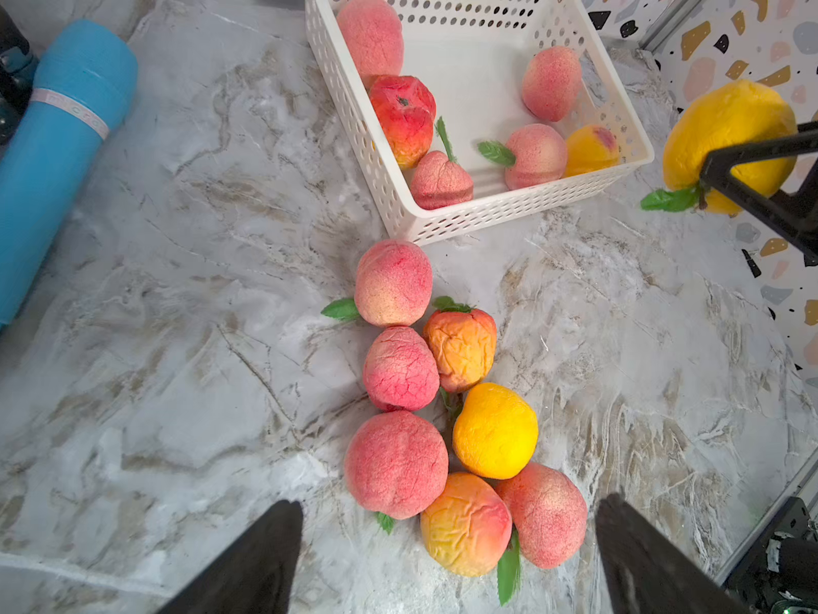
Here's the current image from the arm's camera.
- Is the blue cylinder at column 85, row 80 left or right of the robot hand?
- left
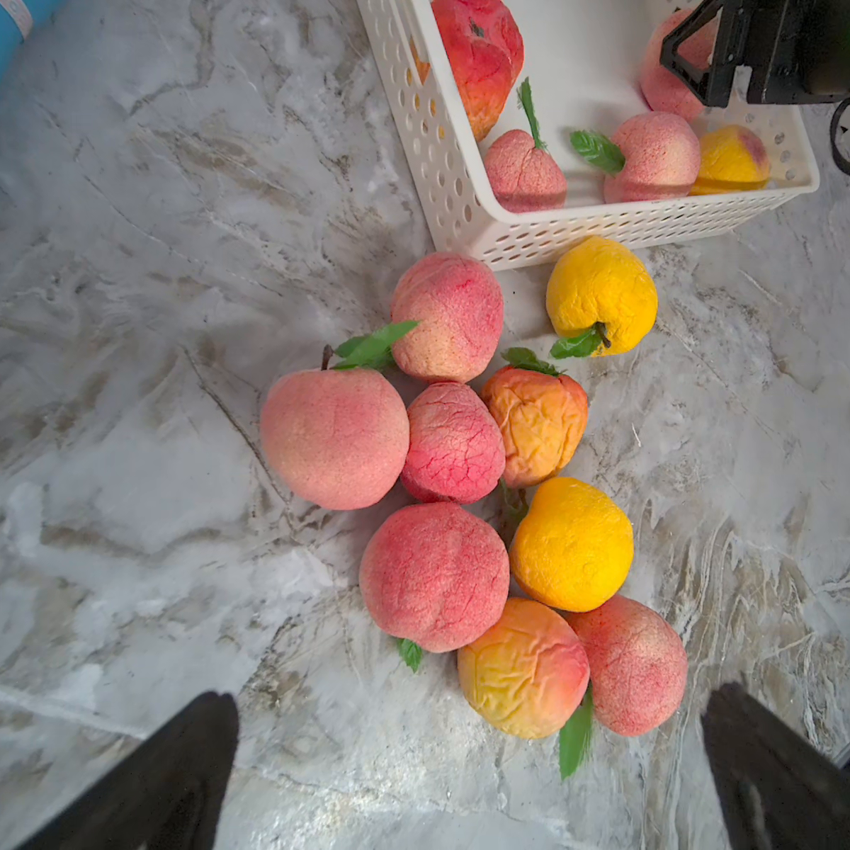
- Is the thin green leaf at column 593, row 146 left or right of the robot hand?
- right
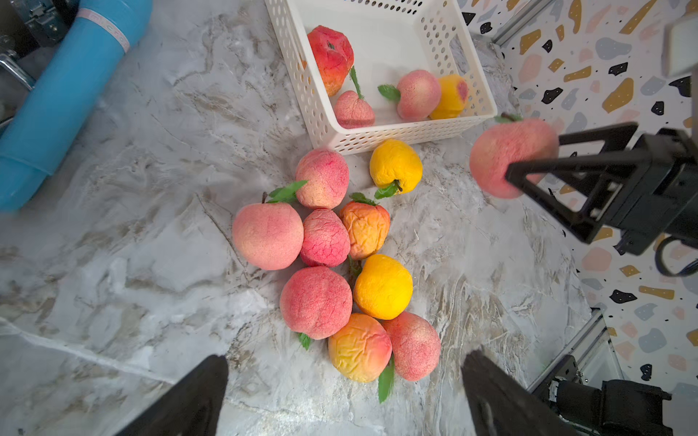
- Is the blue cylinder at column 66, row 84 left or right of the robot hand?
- left
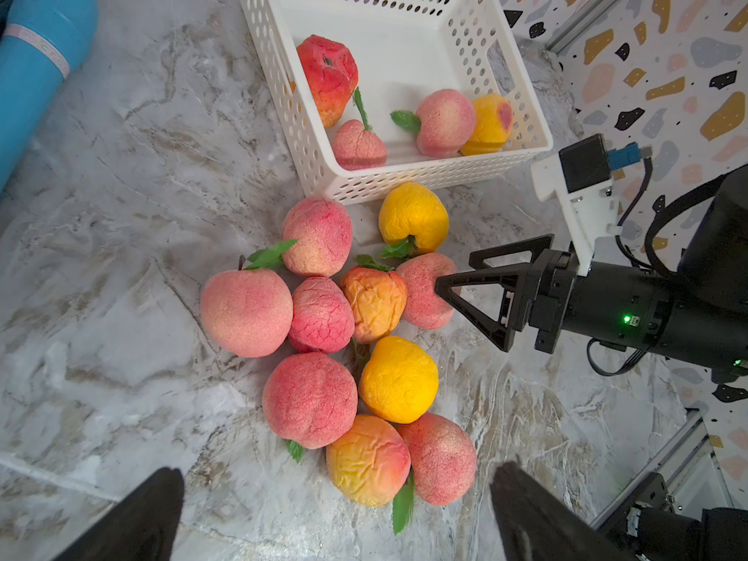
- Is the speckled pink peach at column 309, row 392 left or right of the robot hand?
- left
